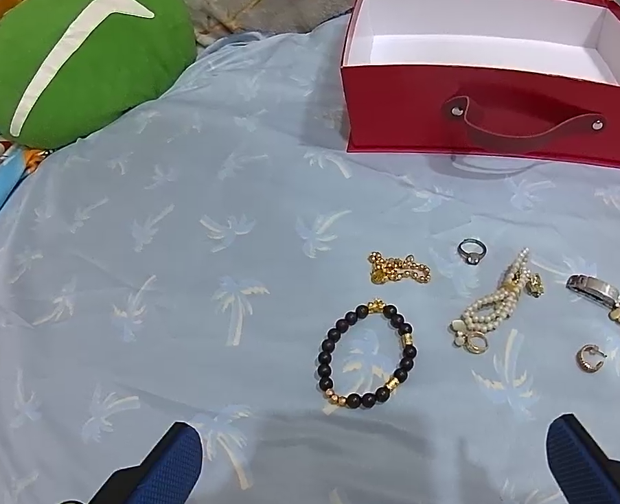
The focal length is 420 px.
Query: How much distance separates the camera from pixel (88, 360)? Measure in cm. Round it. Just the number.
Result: 28
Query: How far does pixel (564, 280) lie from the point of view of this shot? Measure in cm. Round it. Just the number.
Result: 25
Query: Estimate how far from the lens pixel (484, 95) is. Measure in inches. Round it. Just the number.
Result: 12
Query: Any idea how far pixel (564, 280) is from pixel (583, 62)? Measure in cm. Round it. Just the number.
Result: 37
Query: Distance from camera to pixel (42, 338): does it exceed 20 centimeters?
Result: yes
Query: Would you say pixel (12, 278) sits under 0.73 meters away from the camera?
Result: yes
